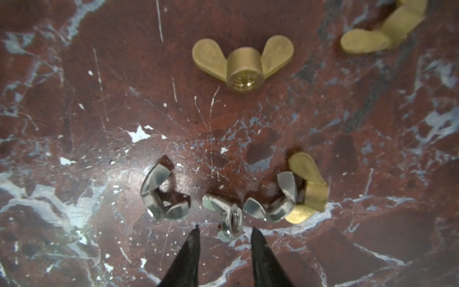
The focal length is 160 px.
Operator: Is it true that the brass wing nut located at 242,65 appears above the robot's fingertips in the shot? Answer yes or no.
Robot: Yes.
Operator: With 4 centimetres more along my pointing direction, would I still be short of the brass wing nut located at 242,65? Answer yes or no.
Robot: No.
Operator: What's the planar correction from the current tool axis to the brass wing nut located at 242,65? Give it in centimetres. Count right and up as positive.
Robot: [0.9, 8.4]
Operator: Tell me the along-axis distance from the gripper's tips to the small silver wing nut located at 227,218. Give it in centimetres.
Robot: 1.1
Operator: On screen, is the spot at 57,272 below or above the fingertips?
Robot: Below.
